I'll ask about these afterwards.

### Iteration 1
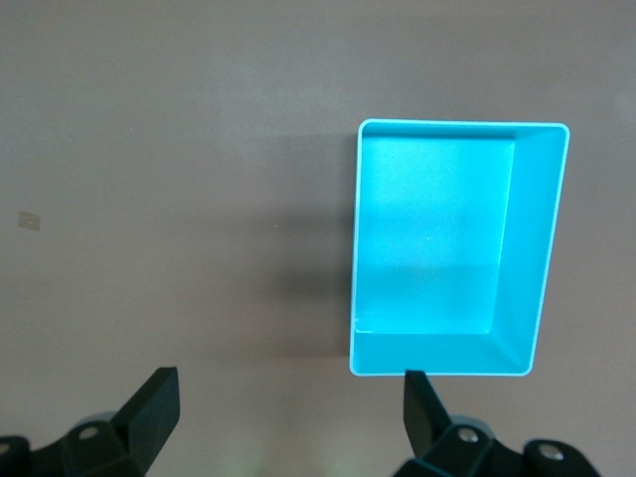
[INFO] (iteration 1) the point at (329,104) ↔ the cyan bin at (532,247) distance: 32.5 centimeters
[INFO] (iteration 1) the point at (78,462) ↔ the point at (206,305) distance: 49.8 centimeters

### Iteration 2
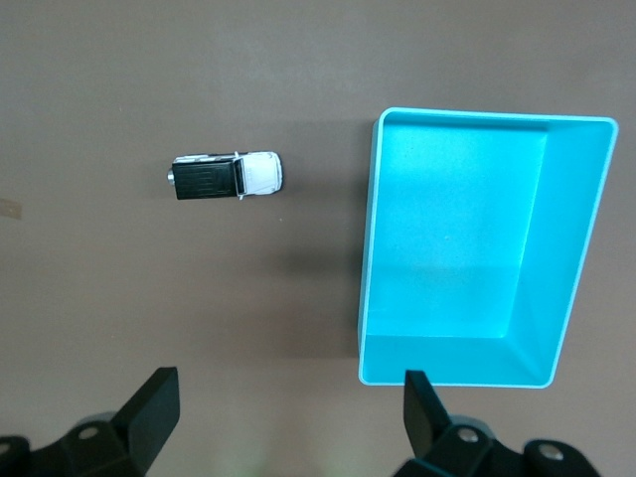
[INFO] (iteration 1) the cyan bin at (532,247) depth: 49.2 centimeters
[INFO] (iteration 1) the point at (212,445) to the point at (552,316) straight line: 58.4 centimeters

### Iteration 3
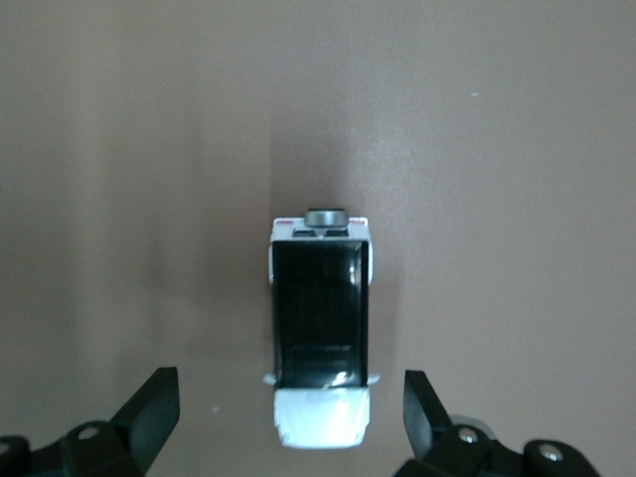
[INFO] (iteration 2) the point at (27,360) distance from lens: 56.0 centimeters
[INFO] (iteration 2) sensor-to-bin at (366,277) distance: 44.2 centimeters

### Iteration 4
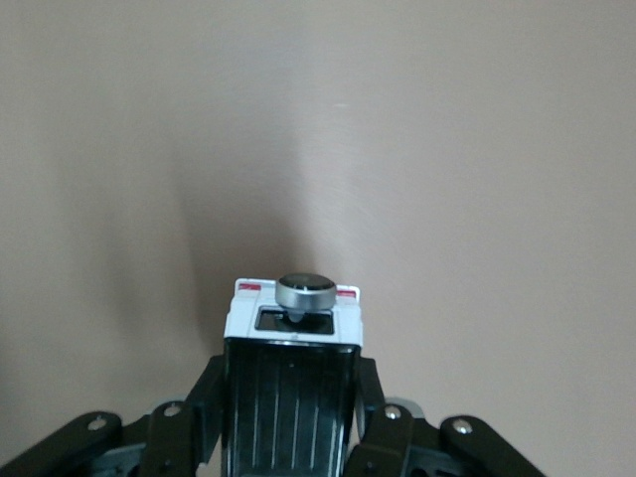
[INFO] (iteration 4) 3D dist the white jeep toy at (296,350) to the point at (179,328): 11.9 centimeters
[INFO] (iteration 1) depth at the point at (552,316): 58.9 centimeters
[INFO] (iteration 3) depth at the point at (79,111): 20.6 centimeters
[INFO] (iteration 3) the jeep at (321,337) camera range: 17.6 centimeters
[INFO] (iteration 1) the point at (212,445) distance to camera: 63.3 centimeters
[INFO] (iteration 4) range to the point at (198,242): 21.7 centimeters
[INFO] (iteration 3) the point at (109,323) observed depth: 22.1 centimeters
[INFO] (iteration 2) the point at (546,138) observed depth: 48.0 centimeters
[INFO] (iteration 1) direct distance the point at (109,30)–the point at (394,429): 71.8 centimeters
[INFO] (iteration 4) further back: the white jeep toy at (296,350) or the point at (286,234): The point at (286,234)
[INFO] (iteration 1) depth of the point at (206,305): 57.8 centimeters
